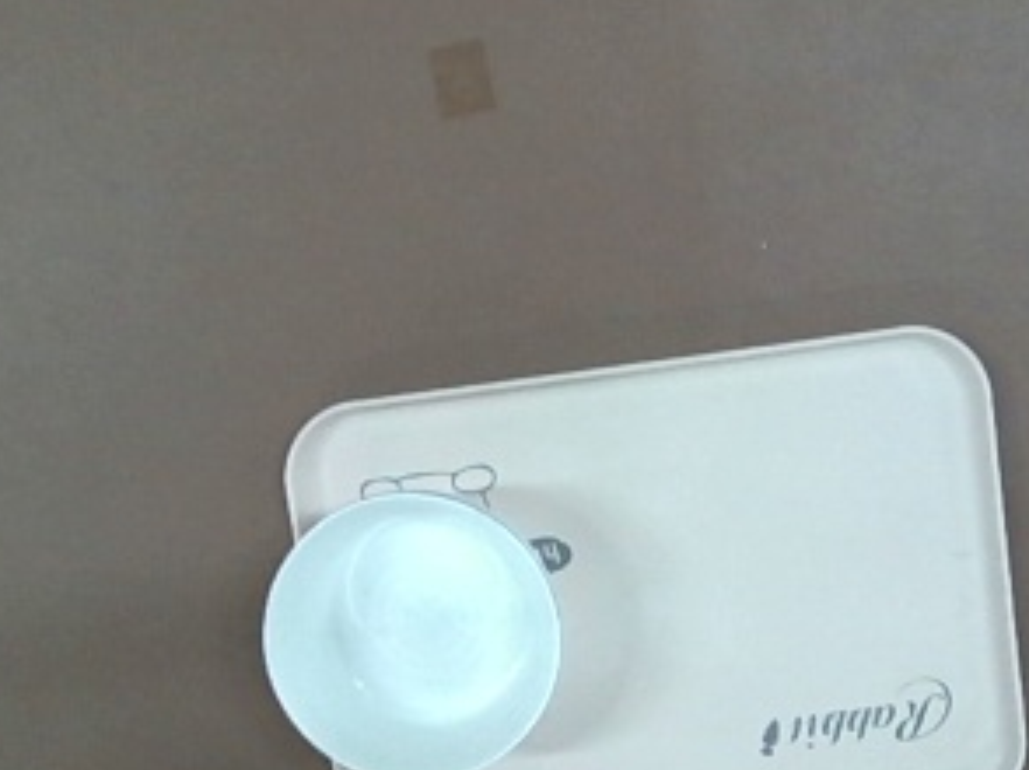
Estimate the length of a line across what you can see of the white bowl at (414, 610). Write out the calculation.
True size ~ 11.9 cm
Opposite edges: (264, 638), (558, 638)
Apparent size = 558 - 264 = 294 px
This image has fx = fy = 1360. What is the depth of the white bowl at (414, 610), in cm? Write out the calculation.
Distance from the camera = focal length * true size / apparent size = 1360 * 11.9 / 294 = 55.0 cm
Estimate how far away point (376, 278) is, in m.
0.581
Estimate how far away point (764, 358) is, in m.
0.584
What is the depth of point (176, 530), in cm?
59.5
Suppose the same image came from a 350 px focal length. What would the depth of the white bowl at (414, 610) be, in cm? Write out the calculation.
Distance from the camera = focal length * true size / apparent size = 350 * 11.9 / 294 = 14.2 cm
